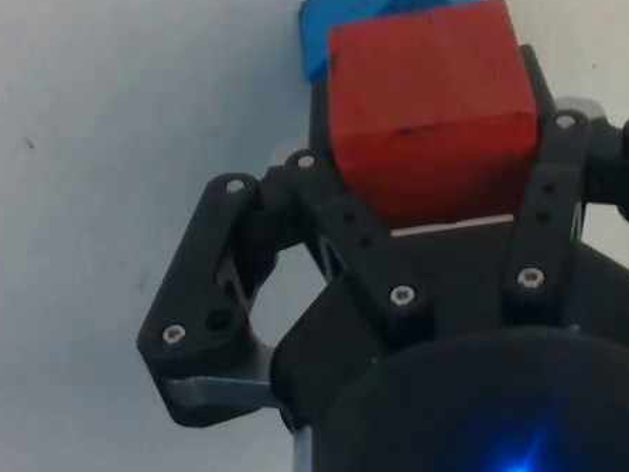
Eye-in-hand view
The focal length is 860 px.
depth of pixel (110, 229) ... 15 in
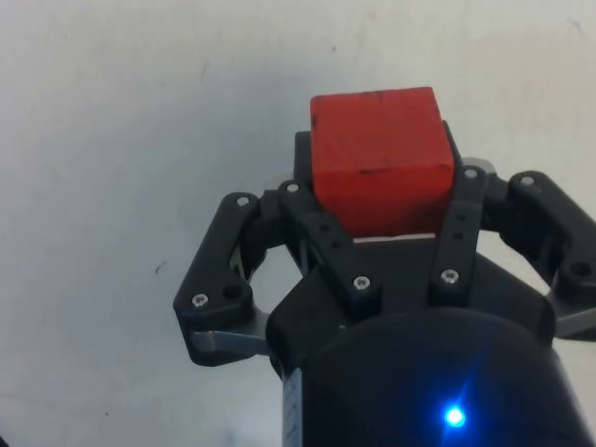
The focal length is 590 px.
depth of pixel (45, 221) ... 17 in
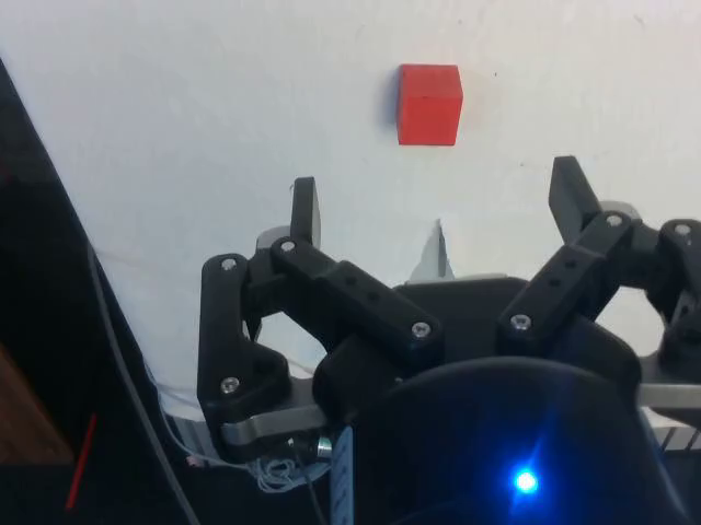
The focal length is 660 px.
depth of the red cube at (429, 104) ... 21 in
